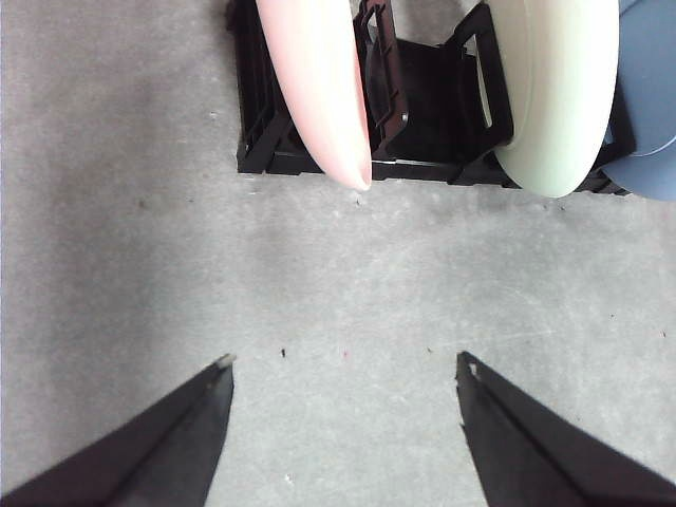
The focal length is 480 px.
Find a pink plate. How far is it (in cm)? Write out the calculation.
Pixel: (317, 86)
Edges: (284, 99), (361, 88)
Size in pixels = √((361 - 284)² + (99 - 88)²) = 78 px
Actual size ≈ 3.8 cm
Distance from the camera = focal length · actual size / size in pixels = 480 · 3.8 / 78 = 23.4 cm
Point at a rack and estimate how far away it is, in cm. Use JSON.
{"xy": [423, 101], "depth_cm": 39.1}
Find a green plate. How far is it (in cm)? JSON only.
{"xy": [554, 90], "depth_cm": 25.9}
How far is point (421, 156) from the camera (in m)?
0.365
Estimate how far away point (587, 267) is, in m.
0.440
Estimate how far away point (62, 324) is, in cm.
25.4
